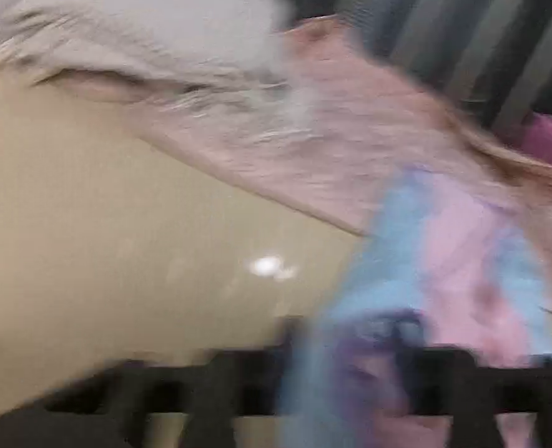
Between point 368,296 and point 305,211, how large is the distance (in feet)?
0.333

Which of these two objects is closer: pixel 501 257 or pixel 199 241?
pixel 199 241

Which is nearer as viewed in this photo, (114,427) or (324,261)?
(114,427)

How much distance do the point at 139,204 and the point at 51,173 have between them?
68 millimetres

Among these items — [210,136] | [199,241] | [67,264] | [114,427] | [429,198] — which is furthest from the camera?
[429,198]

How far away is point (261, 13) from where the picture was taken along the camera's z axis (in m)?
0.478

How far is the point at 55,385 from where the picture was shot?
17.9 cm

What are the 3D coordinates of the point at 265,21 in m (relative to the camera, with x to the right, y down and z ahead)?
(-0.016, -0.217, 0.469)

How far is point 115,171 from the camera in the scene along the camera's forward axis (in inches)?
12.98

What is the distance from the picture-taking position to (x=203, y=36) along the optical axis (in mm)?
417

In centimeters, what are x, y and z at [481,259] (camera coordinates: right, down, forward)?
(19.7, 3.5, 41.9)

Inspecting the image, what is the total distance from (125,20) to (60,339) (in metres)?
0.311

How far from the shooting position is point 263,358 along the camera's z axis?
0.100 m

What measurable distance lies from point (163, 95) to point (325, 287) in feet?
0.801

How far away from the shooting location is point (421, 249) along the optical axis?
38.8 centimetres

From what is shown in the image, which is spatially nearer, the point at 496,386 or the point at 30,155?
the point at 496,386

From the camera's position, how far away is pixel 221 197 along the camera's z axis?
14.00 inches

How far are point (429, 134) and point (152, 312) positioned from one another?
1.967ft

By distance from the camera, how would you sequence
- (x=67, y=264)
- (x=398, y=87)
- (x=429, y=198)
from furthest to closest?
(x=398, y=87)
(x=429, y=198)
(x=67, y=264)

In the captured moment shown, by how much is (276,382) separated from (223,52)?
1.238 ft

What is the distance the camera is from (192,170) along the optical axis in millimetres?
372

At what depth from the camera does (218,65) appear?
1.339 feet

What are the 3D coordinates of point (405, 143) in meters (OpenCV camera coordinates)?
(0.180, -0.113, 0.627)
